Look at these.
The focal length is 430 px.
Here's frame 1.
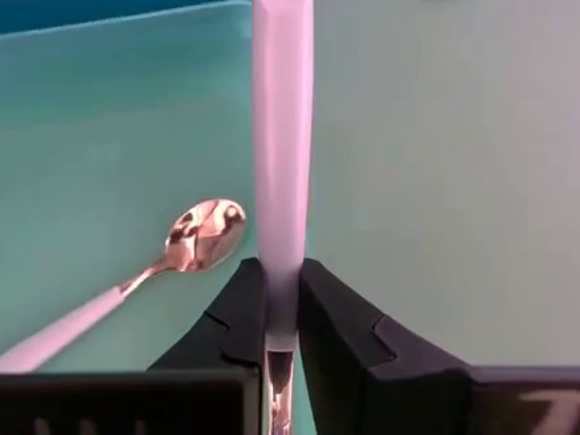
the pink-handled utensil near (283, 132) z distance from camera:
10 centimetres.
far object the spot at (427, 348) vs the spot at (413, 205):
The spot at (413, 205).
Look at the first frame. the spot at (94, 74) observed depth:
22 centimetres.
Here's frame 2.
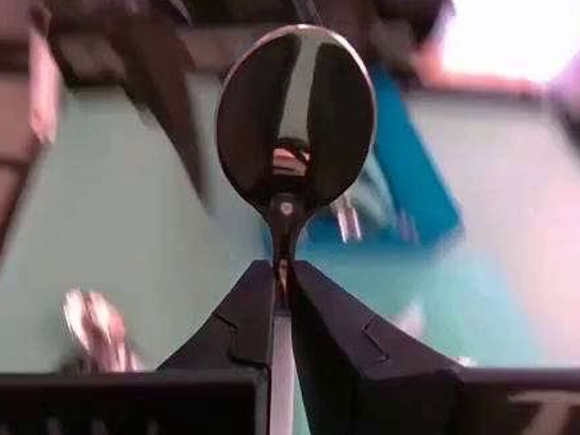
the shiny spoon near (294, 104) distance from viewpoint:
11 centimetres.
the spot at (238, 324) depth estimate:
7 centimetres.
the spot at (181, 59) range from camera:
18 centimetres.
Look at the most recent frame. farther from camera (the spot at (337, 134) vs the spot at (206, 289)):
The spot at (206, 289).
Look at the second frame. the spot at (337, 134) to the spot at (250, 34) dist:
11 centimetres.
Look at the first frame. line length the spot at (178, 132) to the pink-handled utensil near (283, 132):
13 centimetres.
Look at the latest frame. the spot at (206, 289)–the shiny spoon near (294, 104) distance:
30 centimetres.
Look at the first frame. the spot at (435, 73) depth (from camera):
23 centimetres.
